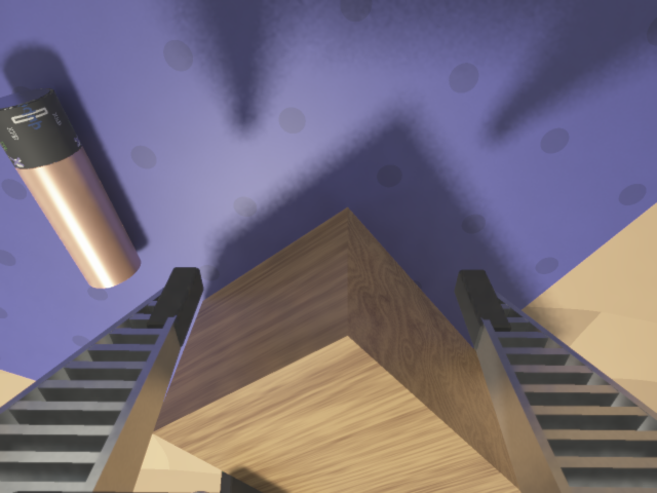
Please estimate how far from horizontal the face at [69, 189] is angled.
~41 deg.
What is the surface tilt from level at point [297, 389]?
~0 deg.
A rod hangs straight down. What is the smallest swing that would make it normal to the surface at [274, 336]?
~90 deg.
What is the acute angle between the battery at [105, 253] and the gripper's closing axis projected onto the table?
~82 deg.
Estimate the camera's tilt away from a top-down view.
~37 deg.
